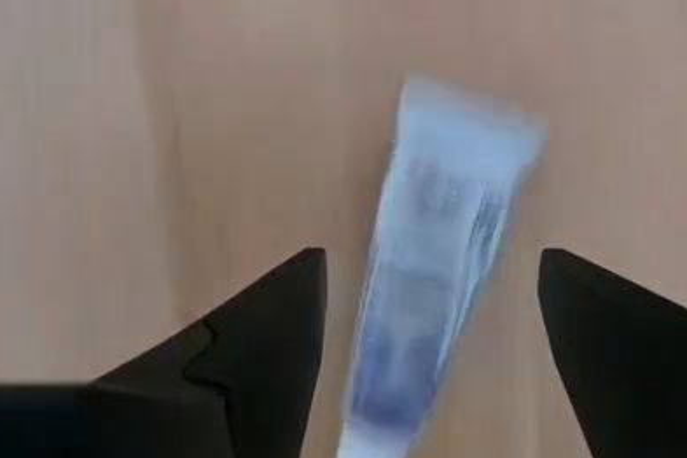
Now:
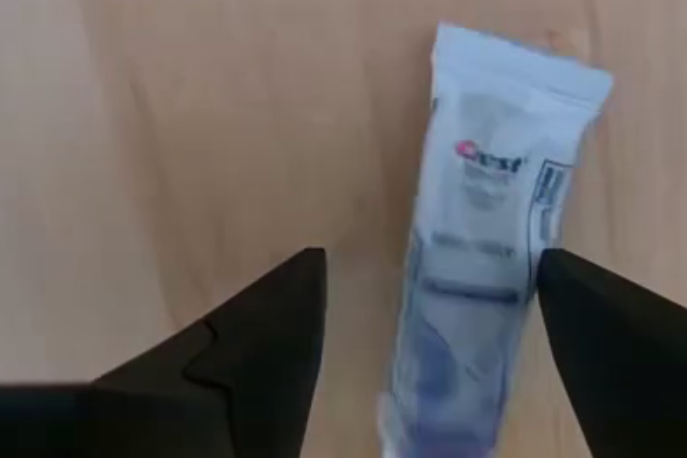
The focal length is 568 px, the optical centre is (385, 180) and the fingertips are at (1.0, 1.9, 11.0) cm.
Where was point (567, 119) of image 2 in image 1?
[504, 161]
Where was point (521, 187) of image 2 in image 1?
[466, 212]
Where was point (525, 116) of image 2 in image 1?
[472, 154]
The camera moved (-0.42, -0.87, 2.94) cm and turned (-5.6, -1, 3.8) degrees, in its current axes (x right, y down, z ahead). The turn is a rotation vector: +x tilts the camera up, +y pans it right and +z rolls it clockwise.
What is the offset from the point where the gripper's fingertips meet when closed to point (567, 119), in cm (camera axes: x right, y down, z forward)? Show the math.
Match in image 1: (504, 161)
Lens distortion: small
Corrected for the turn = (504, 161) rotated by (5.6, 1, -3.8) degrees = (512, 97)
Disparity in x = 512 - 567 = -55 px
Pixels from centre = 512 - 385 = 127 px
Depth = (focal length * move right - pixels from centre * move ahead) / disparity = (568 * (-0.42) - 127 * 2.94) / (-55) = (-238.56 - 373.38) / (-55) = -611.94 / (-55) = 11.1 cm
Right of the camera = (x - centre x) * depth / focal length = (567 - 385) * 11.1 / 568 = 3.6 cm
Down from the camera = (y - centre y) * depth / focal length = (119 - 180) * 11.1 / 568 = -1.2 cm
From the fingertips = (right, down, depth) - fingertips = (3.6, -1.2, 11.1) - (1.0, 1.9, 11.0) = (2.6, -3.1, 0.1) cm
Would closing now pinch that exact spot? no
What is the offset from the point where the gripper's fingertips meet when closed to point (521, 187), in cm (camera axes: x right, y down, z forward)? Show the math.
Match in image 1: (466, 212)
Lens distortion: small
Corrected for the turn = (466, 212) rotated by (5.6, 1, -3.8) degrees = (476, 151)
Disparity in x = 476 - 521 = -45 px
Pixels from centre = 476 - 385 = 91 px
Depth = (focal length * move right - pixels from centre * move ahead) / disparity = (568 * (-0.42) - 91 * 2.94) / (-45) = (-238.56 - 267.54) / (-45) = -506.1 / (-45) = 11.2 cm
Right of the camera = (x - centre x) * depth / focal length = (521 - 385) * 11.2 / 568 = 2.7 cm
Down from the camera = (y - centre y) * depth / focal length = (187 - 180) * 11.2 / 568 = 0.1 cm
From the fingertips = (right, down, depth) - fingertips = (2.7, 0.1, 11.2) - (1.0, 1.9, 11.0) = (1.7, -1.8, 0.2) cm
Would closing now pinch that exact spot? maybe
